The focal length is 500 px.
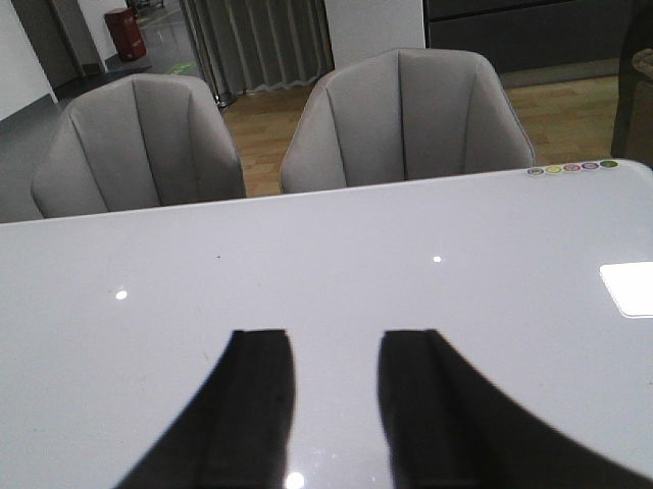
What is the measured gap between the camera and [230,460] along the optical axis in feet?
0.30

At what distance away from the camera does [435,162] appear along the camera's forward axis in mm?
1029

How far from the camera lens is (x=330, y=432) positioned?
0.49 m

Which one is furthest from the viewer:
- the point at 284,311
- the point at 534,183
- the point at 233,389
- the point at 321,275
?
the point at 534,183

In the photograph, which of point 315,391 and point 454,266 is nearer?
point 315,391

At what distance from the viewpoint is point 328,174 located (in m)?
1.04

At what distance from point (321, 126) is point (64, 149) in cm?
62.6

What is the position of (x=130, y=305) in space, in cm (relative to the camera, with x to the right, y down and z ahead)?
(-27.7, 10.4, 72.4)

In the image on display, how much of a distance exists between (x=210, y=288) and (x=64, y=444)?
0.26 m

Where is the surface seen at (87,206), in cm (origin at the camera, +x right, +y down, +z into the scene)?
(-57.3, -6.5, 122.9)

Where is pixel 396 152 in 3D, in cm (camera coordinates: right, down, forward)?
(15.5, -17.1, 106.3)

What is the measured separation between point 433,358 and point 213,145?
1075 millimetres

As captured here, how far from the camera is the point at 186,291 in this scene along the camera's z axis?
2.389 ft

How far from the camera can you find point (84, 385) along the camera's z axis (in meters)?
0.60

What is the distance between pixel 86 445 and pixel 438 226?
0.53 m

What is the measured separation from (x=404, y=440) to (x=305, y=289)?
1.932 ft

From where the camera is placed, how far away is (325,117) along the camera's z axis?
40.64 inches

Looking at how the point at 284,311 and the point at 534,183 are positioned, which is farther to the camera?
the point at 534,183

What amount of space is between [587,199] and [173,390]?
63.5 centimetres

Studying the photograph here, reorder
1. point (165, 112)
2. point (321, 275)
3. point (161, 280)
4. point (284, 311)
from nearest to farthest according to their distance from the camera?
point (284, 311) < point (321, 275) < point (161, 280) < point (165, 112)

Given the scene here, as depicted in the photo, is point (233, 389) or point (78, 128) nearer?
point (233, 389)

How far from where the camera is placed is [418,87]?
1011 millimetres

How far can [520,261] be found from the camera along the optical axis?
2.171 feet
